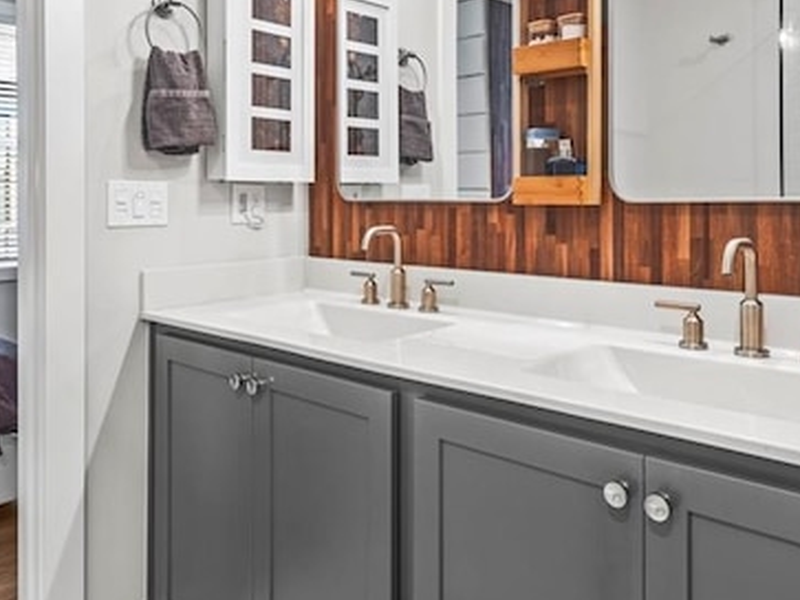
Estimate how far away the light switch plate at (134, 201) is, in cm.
190.0
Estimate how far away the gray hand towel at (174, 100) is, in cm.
189.1
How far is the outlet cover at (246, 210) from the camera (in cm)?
217.7
